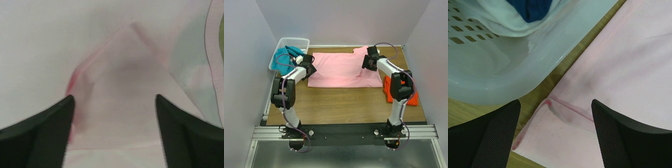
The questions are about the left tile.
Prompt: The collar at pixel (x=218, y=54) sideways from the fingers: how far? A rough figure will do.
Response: 102 mm to the right, more or less.

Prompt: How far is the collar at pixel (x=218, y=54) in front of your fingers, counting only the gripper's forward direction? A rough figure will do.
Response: Still 49 mm.

